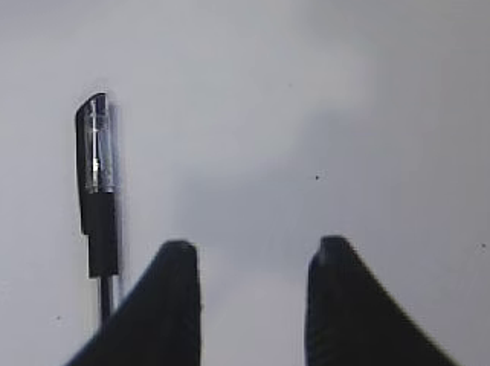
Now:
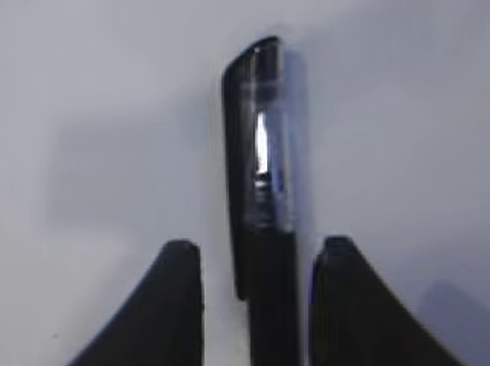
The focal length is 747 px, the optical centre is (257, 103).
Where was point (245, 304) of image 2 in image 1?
[87, 235]
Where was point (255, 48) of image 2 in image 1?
[92, 99]
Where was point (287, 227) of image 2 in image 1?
[109, 190]
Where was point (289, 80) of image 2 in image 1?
[111, 115]
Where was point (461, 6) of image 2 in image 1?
[201, 79]
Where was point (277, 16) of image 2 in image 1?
[106, 86]
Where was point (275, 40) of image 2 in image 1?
[103, 94]
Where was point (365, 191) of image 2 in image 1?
[153, 173]
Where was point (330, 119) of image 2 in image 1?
[134, 137]
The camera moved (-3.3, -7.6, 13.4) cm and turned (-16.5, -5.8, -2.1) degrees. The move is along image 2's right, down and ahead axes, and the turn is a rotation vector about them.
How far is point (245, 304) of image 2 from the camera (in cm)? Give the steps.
Same point in image 1: (87, 235)
Lens distortion: small
Without the rotation = (87, 235) rotated by (16.5, 5.8, 2.1) degrees = (166, 13)
Parallax in y = 13 - 304 = -291 px
Pixels from centre = 13 - 103 = -90 px
Depth = (focal length * move down - pixels from centre * move ahead) / parallax = (747 * (-7.6) - (-90) * 13.4) / (-291) = (-5677.2 - (-1206)) / (-291) = -4471.2 / (-291) = 15.4 cm
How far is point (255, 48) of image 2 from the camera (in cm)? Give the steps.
Same point in image 1: (92, 99)
Lens distortion: small
Without the rotation = (92, 99) rotated by (16.5, 5.8, 2.1) degrees = (169, -126)
Parallax in y = -126 - 48 = -174 px
Pixels from centre = -126 - 103 = -229 px
Depth = (focal length * move down - pixels from centre * move ahead) / parallax = (747 * (-7.6) - (-229) * 13.4) / (-174) = (-5677.2 - (-3068.6)) / (-174) = -2608.6 / (-174) = 15.0 cm
